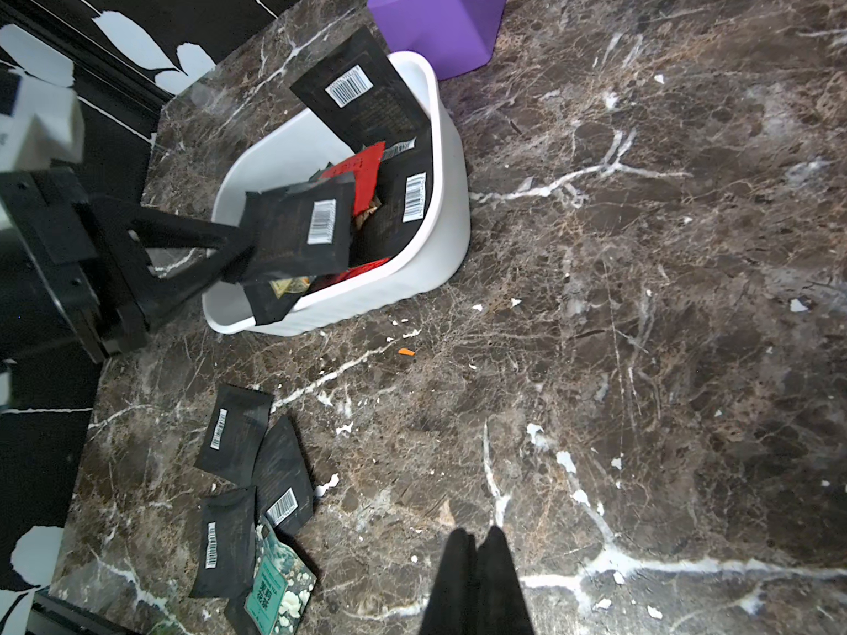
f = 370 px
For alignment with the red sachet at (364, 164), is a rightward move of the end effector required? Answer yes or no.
No
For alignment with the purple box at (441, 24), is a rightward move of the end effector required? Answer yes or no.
No
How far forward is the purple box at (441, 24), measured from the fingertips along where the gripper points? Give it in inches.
About 11.7 in.
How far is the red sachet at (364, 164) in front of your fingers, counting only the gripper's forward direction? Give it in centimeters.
That'd be 23.5 cm.
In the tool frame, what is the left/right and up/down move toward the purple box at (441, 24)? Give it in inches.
Move the gripper 1.0 in to the left and 6.2 in up.
